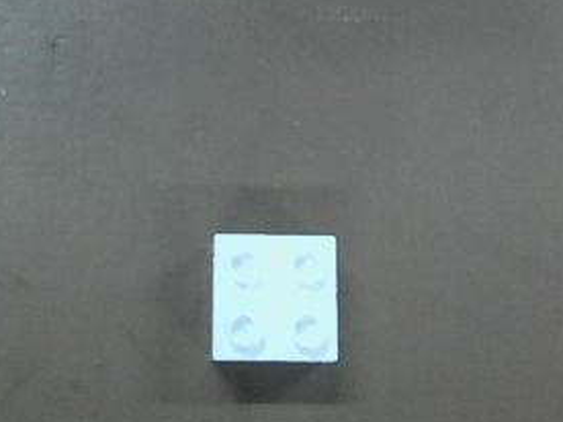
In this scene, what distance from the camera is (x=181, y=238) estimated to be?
0.870 feet

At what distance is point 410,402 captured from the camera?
26.6cm

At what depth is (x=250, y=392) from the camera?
0.857ft

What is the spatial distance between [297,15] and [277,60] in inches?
0.60

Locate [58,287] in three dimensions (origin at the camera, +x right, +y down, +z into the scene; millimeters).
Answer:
(-61, 21, 259)

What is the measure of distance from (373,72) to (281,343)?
0.086 meters

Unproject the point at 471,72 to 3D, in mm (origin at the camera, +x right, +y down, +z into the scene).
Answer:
(56, -41, 283)

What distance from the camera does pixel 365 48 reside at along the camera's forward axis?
0.280 m

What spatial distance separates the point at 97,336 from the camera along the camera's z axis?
0.258 m

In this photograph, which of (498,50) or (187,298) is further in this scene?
(498,50)

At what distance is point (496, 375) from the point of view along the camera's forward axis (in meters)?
0.270

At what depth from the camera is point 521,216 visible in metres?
0.278

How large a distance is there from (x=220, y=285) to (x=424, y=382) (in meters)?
0.065

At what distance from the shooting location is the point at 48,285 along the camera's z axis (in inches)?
10.17

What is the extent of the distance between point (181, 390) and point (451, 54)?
124 millimetres

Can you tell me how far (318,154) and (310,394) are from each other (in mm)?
66

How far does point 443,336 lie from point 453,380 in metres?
0.012

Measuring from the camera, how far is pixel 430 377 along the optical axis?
0.879 feet

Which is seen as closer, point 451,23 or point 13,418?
point 13,418

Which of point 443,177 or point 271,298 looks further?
point 443,177

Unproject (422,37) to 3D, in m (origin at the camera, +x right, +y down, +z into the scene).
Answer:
(0.042, -0.051, 0.283)
